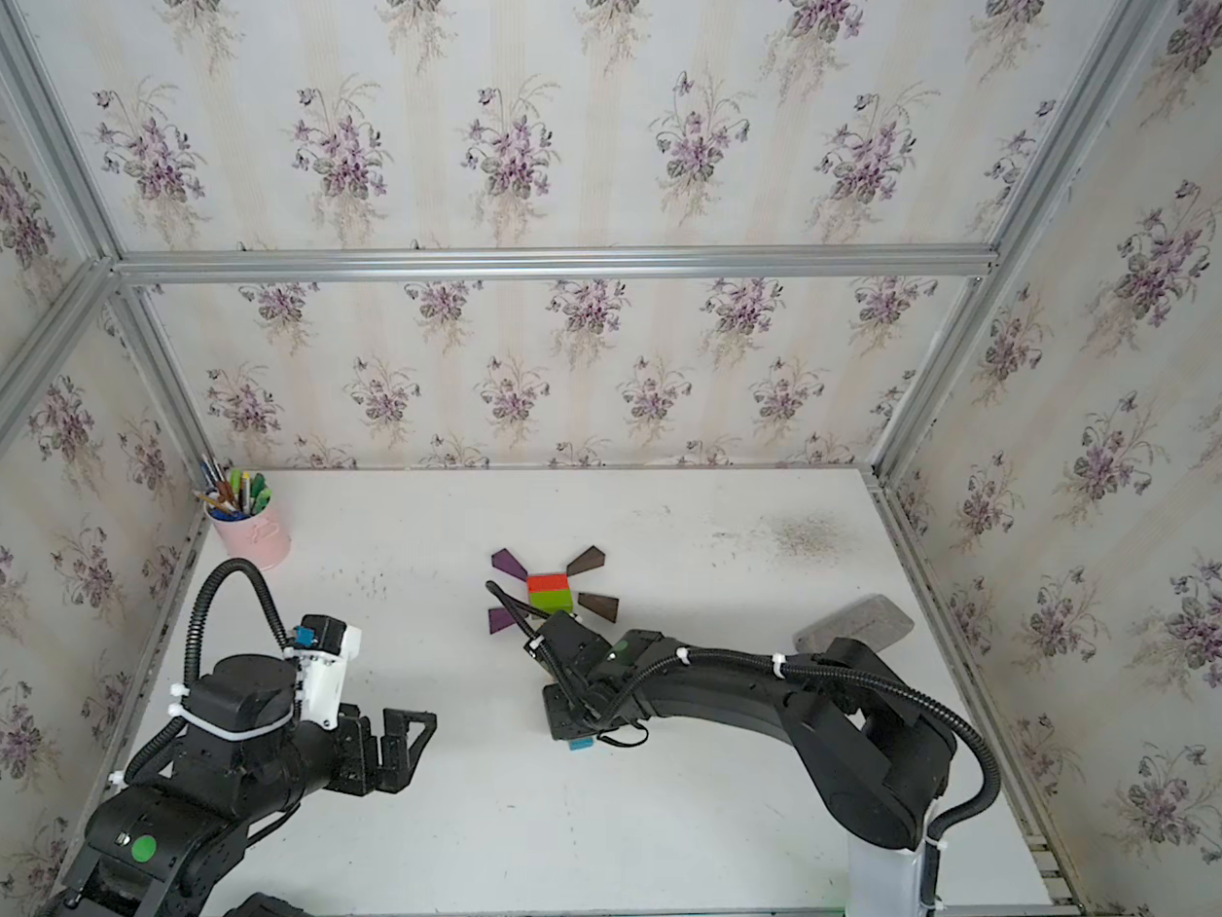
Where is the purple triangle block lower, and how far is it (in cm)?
(505, 560), 107.7 cm
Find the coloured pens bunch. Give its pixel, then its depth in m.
(231, 495), 1.043 m
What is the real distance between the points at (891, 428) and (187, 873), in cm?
120.3
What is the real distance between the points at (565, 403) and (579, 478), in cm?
14.4
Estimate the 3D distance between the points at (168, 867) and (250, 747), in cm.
8.7
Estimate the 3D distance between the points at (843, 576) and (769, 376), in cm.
33.9
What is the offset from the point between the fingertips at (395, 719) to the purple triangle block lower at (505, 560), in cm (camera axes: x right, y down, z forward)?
9.1, -14.2, 39.2
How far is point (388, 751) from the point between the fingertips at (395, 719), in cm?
9.9
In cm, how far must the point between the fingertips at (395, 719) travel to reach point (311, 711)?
11.2
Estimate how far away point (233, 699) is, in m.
0.470
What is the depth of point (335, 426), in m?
1.202
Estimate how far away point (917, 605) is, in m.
1.061
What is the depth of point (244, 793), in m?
0.504
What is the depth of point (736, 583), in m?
1.090
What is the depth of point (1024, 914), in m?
0.807
